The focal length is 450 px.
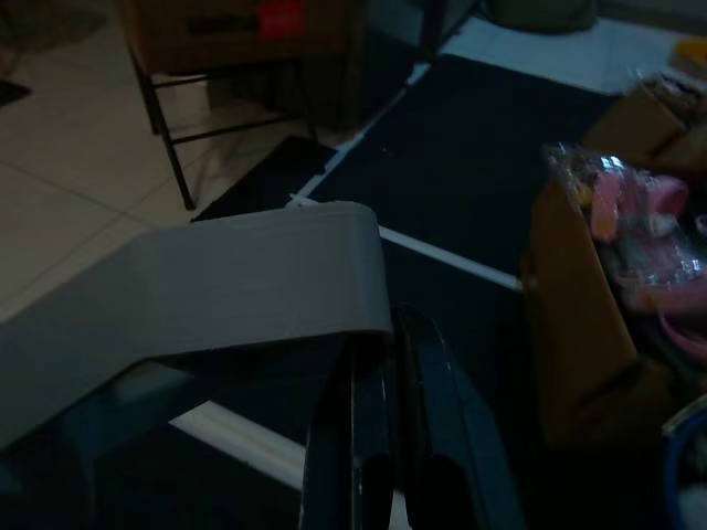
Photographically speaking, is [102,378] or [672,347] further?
[672,347]

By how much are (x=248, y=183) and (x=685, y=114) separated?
1.112 m

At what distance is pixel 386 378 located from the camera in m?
0.076

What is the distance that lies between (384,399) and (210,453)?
2.602ft

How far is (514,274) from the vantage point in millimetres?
1070

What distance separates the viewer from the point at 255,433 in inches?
30.80

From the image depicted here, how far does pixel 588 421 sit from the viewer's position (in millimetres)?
680

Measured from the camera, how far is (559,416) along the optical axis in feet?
2.460

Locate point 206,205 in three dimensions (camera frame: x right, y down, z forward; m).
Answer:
(-0.394, -0.140, 1.189)

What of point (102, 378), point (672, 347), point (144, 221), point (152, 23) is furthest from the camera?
point (144, 221)

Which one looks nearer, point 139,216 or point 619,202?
point 619,202

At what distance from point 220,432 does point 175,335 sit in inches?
30.97

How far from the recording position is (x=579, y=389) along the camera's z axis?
2.212 feet

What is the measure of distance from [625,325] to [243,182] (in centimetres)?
98.4

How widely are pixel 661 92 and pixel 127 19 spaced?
4.062ft

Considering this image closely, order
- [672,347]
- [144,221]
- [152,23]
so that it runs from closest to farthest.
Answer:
[672,347], [152,23], [144,221]

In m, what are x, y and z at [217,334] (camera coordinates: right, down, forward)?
(-0.023, 0.012, 0.074)

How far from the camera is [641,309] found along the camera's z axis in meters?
0.601

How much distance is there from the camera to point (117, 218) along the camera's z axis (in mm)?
1148

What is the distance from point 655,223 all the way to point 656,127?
0.522m

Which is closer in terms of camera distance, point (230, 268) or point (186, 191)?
point (230, 268)

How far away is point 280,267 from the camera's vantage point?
0.081 m

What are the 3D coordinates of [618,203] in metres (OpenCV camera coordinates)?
(0.429, -0.089, 0.731)
